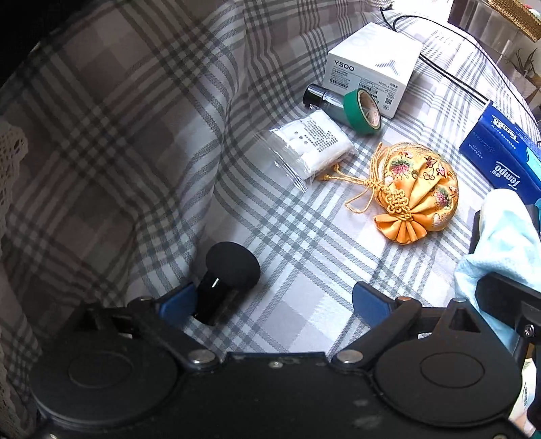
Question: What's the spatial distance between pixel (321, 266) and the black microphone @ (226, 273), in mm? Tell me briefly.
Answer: About 71 millimetres apart.

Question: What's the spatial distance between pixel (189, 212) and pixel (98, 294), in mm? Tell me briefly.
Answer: About 111 millimetres apart.

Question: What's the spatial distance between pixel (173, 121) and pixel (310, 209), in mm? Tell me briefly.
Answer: About 130 millimetres apart.

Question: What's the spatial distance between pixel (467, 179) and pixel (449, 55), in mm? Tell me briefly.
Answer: About 355 millimetres apart.

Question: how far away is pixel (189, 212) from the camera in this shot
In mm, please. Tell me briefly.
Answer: Maybe 165 millimetres.

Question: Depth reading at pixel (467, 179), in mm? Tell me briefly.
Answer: Approximately 226 millimetres.

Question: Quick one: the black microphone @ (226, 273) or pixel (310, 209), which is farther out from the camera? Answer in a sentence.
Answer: The farther one is pixel (310, 209).

